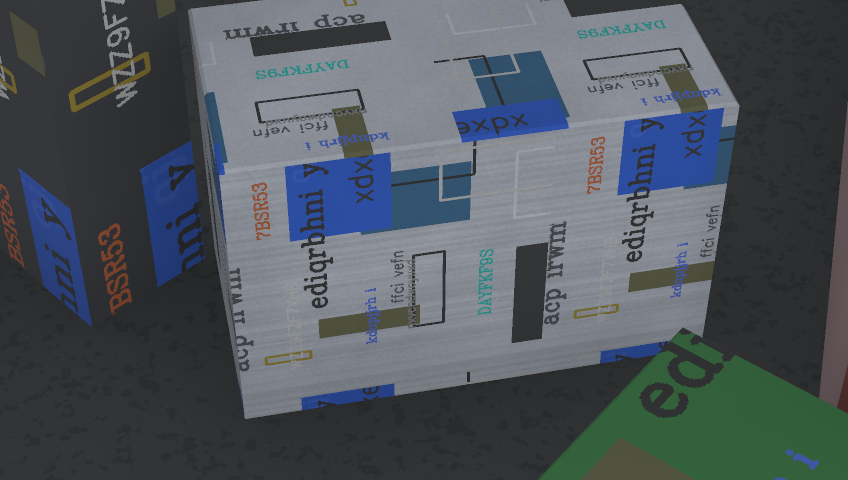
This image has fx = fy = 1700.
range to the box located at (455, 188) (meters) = 0.383
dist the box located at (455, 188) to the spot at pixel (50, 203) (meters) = 0.107
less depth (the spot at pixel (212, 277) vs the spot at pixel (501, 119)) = spot at pixel (501, 119)
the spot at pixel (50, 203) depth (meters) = 0.422
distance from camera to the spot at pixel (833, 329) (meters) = 0.415
